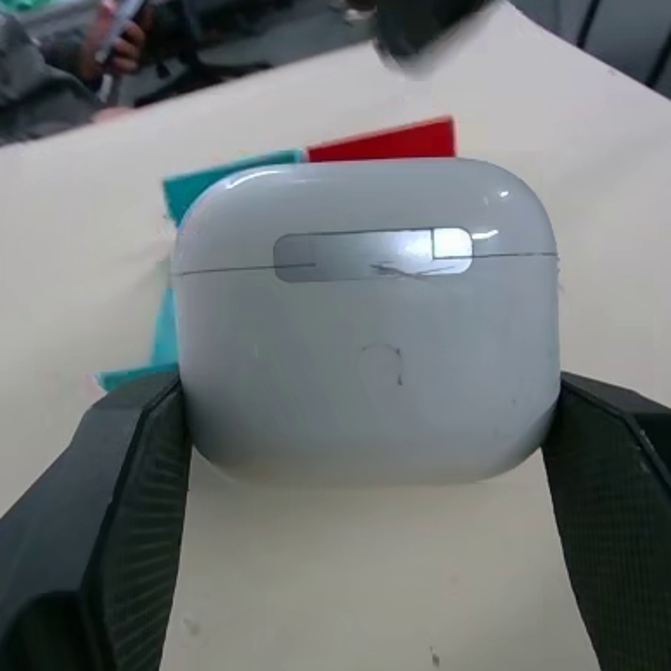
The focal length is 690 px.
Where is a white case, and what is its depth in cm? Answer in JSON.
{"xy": [364, 319], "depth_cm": 8.8}
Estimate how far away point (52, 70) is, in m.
0.900
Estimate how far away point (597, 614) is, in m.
0.080
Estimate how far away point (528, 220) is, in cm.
9.1
